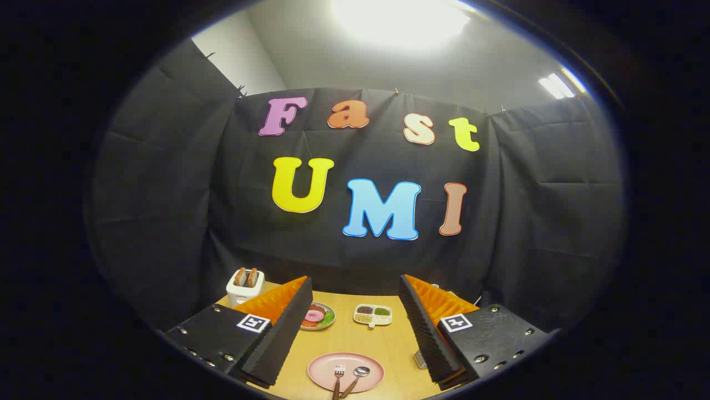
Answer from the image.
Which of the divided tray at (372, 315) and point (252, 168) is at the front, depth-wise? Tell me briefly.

The divided tray at (372, 315) is closest.

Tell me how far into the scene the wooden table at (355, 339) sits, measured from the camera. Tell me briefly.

46.6 centimetres, roughly.

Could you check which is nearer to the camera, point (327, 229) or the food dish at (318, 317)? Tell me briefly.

The food dish at (318, 317) is in front.

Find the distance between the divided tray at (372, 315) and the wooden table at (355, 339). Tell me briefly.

17.8 centimetres

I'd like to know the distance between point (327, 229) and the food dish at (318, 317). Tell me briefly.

approx 46.5 centimetres

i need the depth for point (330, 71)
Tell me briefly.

Point (330, 71) sits about 117.7 centimetres away.

